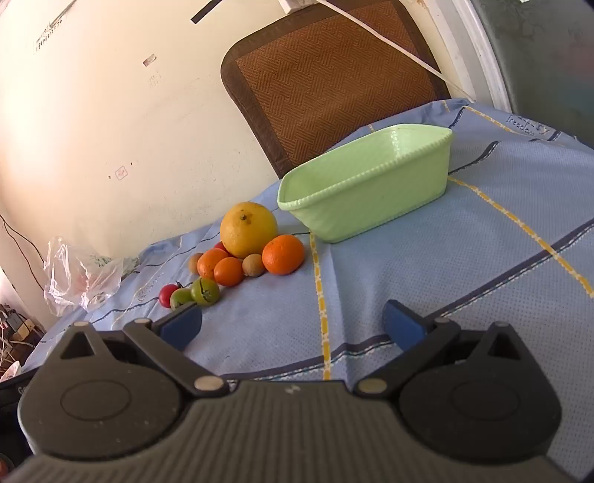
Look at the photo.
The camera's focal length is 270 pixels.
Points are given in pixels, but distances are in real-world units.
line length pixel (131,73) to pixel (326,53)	403 mm
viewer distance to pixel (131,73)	441 mm
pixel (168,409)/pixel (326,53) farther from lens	Pixel (326,53)
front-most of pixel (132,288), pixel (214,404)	Pixel (214,404)
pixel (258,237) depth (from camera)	281 mm
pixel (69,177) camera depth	546 mm
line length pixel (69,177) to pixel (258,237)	628 mm
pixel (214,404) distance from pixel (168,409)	10 mm
